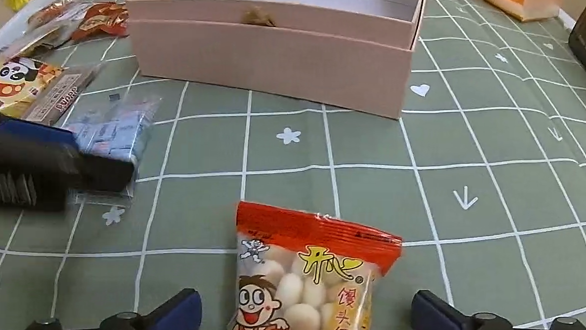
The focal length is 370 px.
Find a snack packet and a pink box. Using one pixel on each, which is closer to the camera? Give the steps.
Snack packet: pixel (309, 272), depth ~ 14.0 cm
Pink box: pixel (362, 1), depth ~ 33.3 cm
Comparison: 14.0 < 33.3
Closer to the camera: snack packet
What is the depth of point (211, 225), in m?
0.181
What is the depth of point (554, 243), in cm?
17.1
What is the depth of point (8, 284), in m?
0.157
